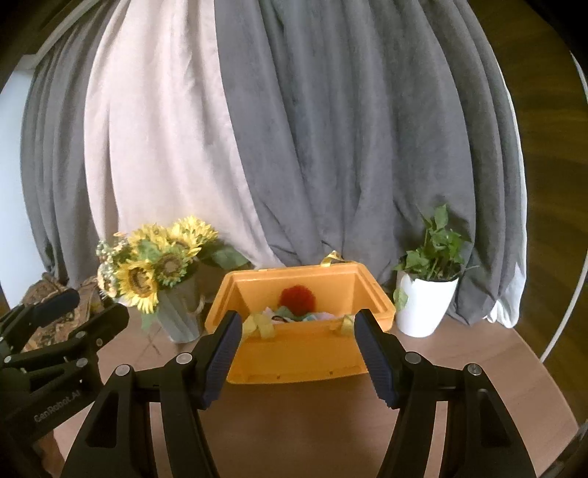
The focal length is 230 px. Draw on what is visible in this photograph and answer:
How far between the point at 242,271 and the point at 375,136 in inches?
14.86

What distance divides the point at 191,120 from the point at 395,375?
519 millimetres

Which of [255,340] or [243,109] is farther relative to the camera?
[243,109]

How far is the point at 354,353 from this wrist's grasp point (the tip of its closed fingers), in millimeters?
263

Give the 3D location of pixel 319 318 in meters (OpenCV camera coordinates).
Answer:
(0.044, 0.132, 0.434)

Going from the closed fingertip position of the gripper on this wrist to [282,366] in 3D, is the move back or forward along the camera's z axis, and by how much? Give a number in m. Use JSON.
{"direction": "forward", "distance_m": 0.212}

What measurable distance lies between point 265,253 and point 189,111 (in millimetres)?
392

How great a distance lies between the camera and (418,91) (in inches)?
13.09

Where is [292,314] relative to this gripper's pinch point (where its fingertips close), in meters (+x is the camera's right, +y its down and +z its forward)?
(-0.010, 0.077, 0.276)

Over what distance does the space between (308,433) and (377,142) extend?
50.7 centimetres

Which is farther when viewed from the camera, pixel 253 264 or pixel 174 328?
pixel 253 264

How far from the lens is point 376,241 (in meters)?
0.47

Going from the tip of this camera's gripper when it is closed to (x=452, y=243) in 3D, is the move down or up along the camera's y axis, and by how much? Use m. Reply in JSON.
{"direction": "up", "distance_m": 0.051}

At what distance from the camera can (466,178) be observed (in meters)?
0.35

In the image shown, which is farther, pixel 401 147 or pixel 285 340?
pixel 401 147

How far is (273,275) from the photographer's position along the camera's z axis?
0.46 m

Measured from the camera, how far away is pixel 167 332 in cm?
42.8

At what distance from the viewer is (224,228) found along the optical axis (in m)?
0.49

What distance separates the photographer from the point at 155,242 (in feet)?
1.15

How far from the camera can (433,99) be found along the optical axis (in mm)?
313

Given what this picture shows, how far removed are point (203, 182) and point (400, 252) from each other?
513 mm

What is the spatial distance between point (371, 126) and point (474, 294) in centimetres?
44.5

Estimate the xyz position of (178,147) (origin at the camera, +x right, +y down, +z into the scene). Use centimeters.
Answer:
(-27.1, -23.7, 42.3)

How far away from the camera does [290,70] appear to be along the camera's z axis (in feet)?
1.14

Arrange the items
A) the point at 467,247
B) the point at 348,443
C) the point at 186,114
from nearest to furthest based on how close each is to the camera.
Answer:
1. the point at 348,443
2. the point at 186,114
3. the point at 467,247

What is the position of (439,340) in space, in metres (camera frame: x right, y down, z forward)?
(0.311, 0.192, 0.396)

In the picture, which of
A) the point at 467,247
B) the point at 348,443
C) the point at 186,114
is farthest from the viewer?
the point at 467,247
